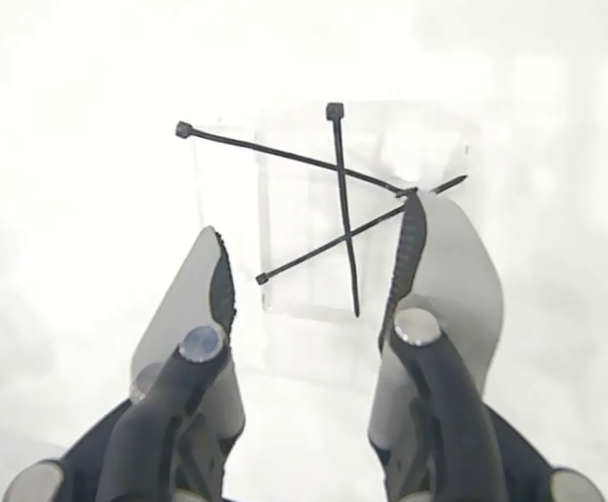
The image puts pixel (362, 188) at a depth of 177 mm.
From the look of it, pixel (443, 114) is 159 mm from the camera.
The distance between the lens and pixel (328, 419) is 219 mm.
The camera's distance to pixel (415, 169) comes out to 168 mm.
